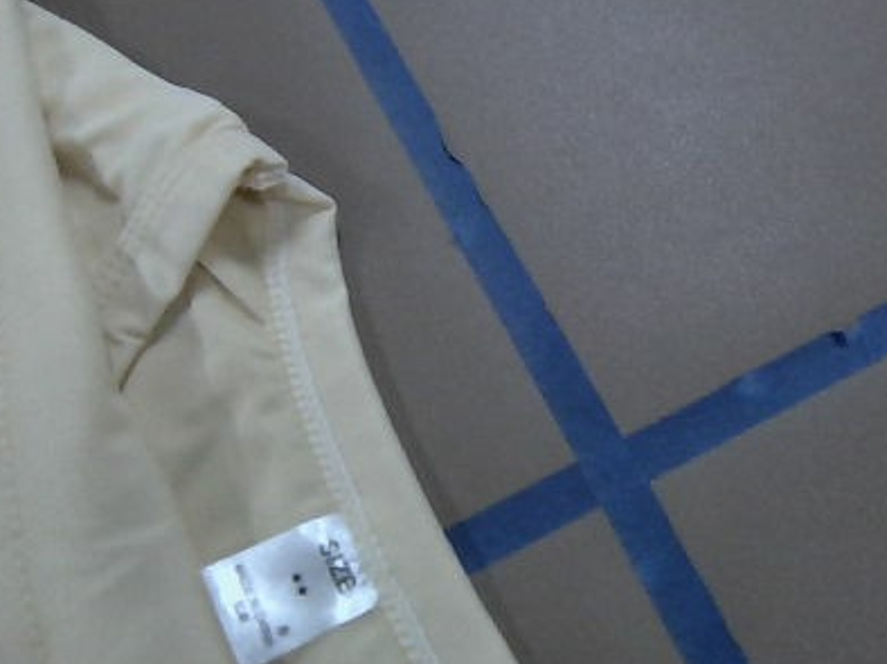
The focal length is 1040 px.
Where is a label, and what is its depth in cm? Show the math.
Location: (291, 588)
Edge pixels: (220, 623), (360, 560)
Span in pixels = √((360 − 220)² + (623 − 560)²) = 154 px
Actual span ≈ 2.7 cm
Distance from the camera = focal length × actual span / span in pixels = 1040 × 2.7 / 154 = 18.2 cm
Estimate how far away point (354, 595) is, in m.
0.19
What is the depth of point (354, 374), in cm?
20.9
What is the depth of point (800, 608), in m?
0.18
